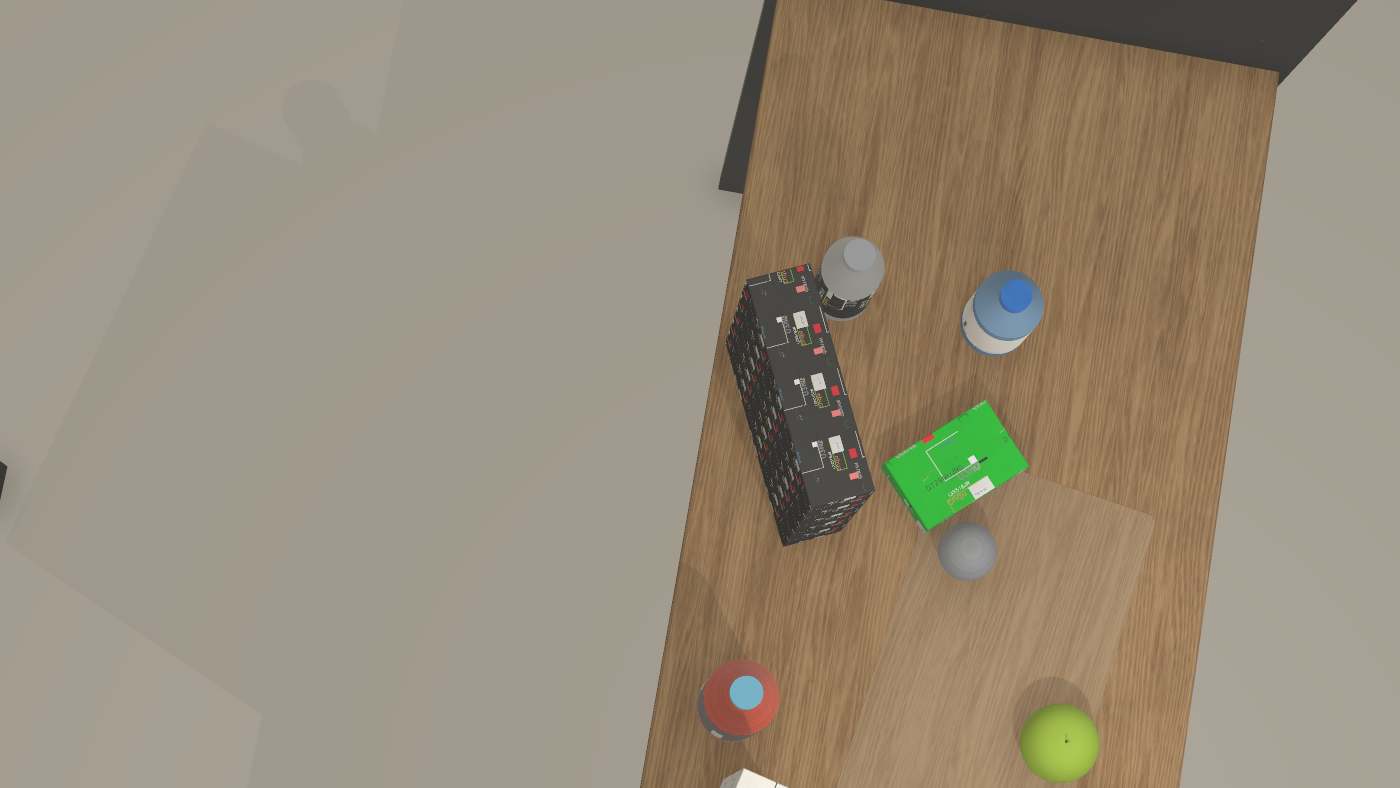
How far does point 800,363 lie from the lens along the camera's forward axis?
2.491 m

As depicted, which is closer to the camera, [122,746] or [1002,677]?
[1002,677]

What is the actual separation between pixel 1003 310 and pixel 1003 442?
0.144m

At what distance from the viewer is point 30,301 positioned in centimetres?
365.5

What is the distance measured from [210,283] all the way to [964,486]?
130.4 centimetres

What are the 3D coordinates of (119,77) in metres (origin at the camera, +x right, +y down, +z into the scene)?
(-0.760, -0.415, 3.711)

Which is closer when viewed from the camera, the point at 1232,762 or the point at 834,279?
the point at 834,279

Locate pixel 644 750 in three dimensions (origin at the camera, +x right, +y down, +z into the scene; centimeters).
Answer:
(-7.1, 45.3, 360.0)

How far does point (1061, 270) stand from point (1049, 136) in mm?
138

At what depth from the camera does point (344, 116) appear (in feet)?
12.200

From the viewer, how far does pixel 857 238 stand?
8.819 ft

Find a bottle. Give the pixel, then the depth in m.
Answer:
[849, 277], 2.663 m

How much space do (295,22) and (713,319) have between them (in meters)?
0.678

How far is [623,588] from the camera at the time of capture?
3634 mm

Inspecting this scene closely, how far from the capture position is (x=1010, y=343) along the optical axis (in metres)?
2.738

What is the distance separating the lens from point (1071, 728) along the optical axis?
267.9cm

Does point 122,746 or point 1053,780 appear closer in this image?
point 1053,780

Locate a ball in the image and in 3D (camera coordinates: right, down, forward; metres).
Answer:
(967, 551), at (0.256, 0.151, 2.714)

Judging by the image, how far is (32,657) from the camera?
11.740 ft
